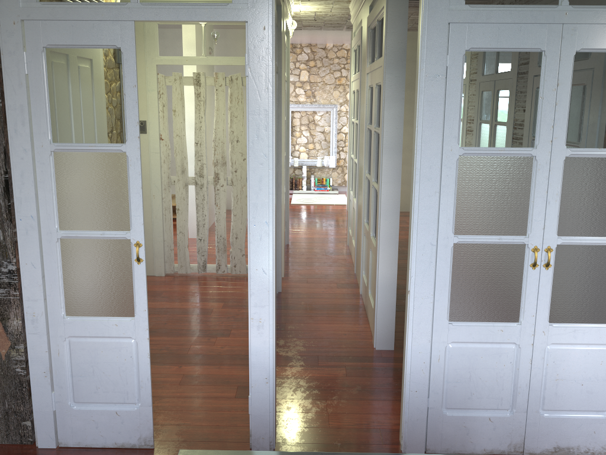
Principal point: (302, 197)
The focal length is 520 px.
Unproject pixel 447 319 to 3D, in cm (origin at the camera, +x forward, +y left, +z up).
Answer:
(264, -73, -61)

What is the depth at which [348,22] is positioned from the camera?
7.61 meters

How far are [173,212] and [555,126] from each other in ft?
22.6

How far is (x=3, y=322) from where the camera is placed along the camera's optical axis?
106 inches

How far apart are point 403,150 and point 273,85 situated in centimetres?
666

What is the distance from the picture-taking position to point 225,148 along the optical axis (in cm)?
536

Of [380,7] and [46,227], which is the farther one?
[380,7]

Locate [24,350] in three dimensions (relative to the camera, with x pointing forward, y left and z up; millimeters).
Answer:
(2720, 1445, -790)

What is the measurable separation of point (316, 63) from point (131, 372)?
875cm

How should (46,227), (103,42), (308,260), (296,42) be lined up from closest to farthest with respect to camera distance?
1. (103,42)
2. (46,227)
3. (308,260)
4. (296,42)

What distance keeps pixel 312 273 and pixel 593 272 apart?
3.41 meters

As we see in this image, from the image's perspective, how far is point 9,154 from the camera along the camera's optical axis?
2.56m

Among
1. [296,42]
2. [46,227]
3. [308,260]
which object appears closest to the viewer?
[46,227]

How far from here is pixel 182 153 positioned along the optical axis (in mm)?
5380

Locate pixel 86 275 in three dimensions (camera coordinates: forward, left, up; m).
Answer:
(2.64, 1.09, -0.39)

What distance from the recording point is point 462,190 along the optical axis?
2533 mm

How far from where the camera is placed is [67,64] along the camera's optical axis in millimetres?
2456

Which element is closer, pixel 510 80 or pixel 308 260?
pixel 510 80

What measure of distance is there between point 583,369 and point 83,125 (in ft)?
9.12

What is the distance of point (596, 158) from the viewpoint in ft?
8.19

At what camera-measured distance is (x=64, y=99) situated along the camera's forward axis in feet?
8.16

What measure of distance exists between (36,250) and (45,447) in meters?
1.08
